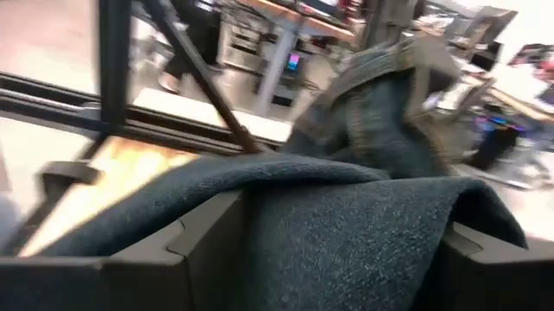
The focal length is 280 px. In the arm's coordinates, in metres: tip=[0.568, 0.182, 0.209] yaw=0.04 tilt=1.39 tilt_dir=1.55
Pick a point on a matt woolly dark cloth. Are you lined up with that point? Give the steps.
Matt woolly dark cloth: pixel (329, 233)
Spot straight below the gripper: below the image
Offset right in the image: about 0.001 m
Offset up in the image: about -0.026 m, after correcting for the viewing angle (in raw pixels, the point is above the landing spot)
Image right, in the arm's axes = (cos(yaw), sin(yaw)) = (cos(0.04), sin(0.04)) = (0.999, 0.040)
Image up, in the arm's axes = (-sin(yaw), cos(yaw)) = (-0.040, 0.999)
Move = offset right * image right + offset up * image up = 0.001 * (0.999, 0.040) + (-0.026) * (-0.040, 0.999) = (0.002, -0.026) m
Goal = tip + move = (0.568, 0.182) + (0.002, -0.026) = (0.570, 0.156) m
Distance to move = sqrt(0.002^2 + (-0.026)^2) = 0.026 m
Lined up (within 0.02 m)? 0.026 >= 0.02, so no
